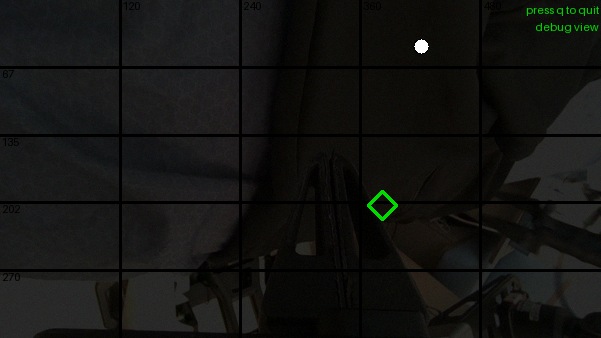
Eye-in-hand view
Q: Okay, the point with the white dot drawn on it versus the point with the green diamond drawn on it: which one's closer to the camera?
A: The point with the white dot drawn on it.
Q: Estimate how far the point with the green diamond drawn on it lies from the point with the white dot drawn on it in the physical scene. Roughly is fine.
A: Around 20 cm.
